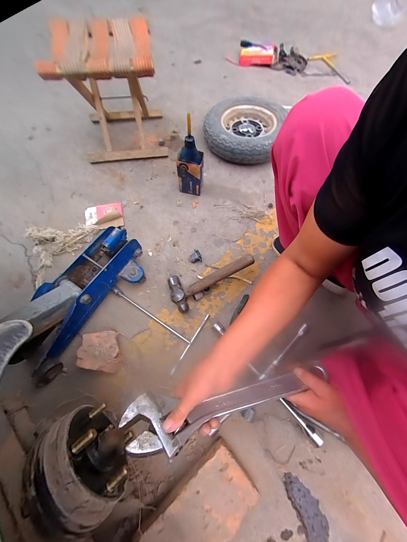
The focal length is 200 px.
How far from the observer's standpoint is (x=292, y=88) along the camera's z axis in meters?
0.99

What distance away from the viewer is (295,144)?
0.931ft

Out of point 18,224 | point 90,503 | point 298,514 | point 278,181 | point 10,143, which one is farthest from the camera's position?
point 10,143

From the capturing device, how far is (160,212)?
2.257ft

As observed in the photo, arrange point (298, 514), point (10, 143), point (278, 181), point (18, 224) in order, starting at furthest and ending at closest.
point (10, 143) > point (18, 224) > point (298, 514) > point (278, 181)

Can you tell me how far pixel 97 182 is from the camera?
0.73 metres

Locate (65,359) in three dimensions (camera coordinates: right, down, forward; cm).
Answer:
(-35.7, 22.8, 51.3)

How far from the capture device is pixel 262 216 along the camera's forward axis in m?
0.68

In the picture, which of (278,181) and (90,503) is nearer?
(90,503)

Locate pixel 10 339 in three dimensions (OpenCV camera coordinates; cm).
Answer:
(-22.7, 8.1, 23.3)

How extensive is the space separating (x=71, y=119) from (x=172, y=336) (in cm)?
111.1

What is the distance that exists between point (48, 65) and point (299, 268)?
0.79m

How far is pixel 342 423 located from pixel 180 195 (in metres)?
0.73

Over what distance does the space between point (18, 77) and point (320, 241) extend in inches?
51.13

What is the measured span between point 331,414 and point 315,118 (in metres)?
0.45

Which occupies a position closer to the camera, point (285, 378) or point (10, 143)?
point (285, 378)

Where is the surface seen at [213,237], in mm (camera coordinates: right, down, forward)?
(31, -110, 654)

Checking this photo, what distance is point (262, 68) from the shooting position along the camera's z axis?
1074 mm

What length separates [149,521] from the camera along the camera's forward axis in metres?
0.37

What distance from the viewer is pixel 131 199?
0.70 meters

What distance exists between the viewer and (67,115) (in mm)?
920

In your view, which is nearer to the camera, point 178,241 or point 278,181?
point 278,181

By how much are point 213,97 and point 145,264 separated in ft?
2.97
